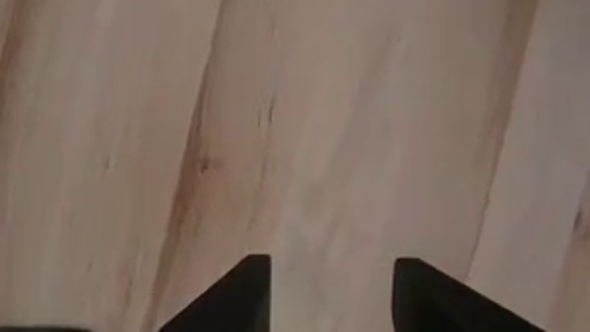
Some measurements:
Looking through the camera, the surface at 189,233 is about 26.3 centimeters away.
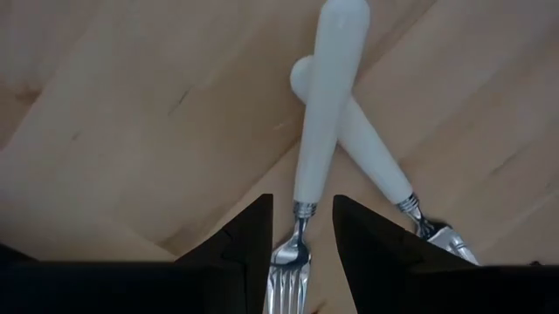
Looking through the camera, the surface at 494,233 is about 18.0 centimeters away.
